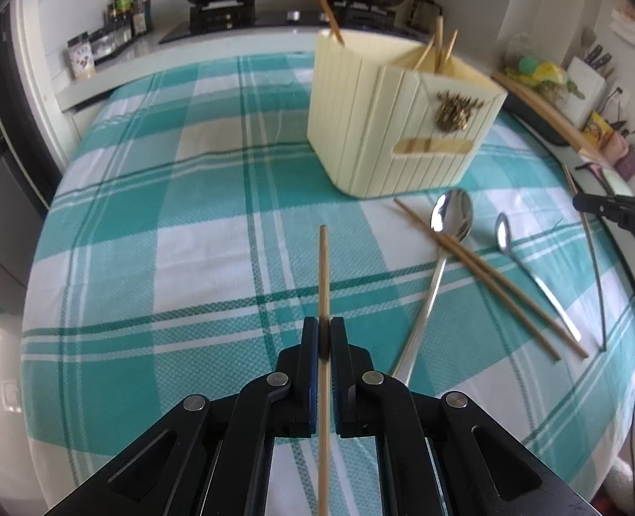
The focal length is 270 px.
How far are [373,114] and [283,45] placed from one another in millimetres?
444

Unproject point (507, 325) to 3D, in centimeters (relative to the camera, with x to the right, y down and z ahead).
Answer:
(16.3, 5.8, 18.5)

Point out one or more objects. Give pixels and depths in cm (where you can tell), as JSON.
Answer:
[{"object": "teal checked tablecloth", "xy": [192, 211], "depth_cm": 21.3}, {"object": "gas stove", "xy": [222, 15]}, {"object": "wooden chopstick", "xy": [323, 268]}, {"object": "cream ribbed utensil holder", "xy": [393, 120], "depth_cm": 16.9}]

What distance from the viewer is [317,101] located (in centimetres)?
22.8

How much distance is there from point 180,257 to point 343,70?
0.189m

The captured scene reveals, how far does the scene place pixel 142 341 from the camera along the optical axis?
0.152 meters

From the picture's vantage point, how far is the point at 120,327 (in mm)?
153

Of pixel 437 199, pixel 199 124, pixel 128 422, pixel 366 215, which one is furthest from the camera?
pixel 199 124

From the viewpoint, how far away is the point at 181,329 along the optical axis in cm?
16.1

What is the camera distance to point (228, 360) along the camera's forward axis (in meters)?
0.155

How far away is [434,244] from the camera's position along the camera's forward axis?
22.2cm

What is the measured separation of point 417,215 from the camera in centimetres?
23.0

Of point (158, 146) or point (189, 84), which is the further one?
point (189, 84)

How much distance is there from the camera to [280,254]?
200mm

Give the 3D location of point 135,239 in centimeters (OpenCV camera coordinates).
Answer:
(-15.5, -1.6, 19.2)

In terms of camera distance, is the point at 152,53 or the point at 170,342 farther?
the point at 152,53

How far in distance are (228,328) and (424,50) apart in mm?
341

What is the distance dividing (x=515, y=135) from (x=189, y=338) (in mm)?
627
